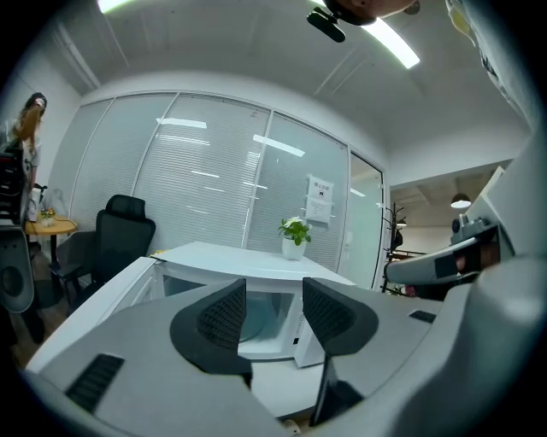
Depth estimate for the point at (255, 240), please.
1.14 m
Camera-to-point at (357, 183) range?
1.61 m
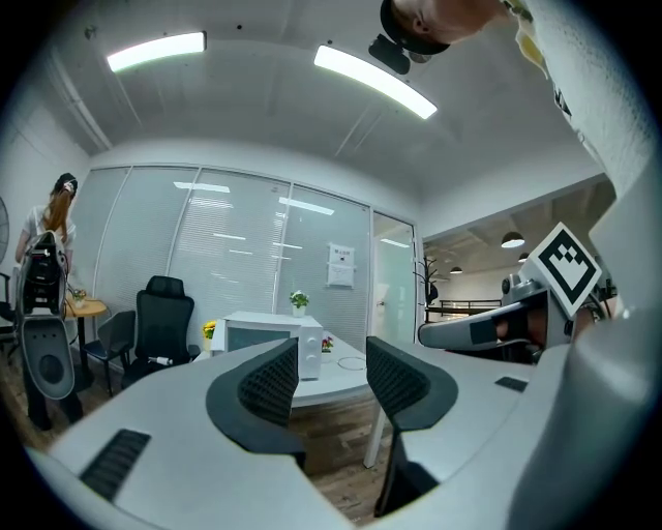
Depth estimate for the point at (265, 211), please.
1.59 m
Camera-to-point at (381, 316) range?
1.98 m
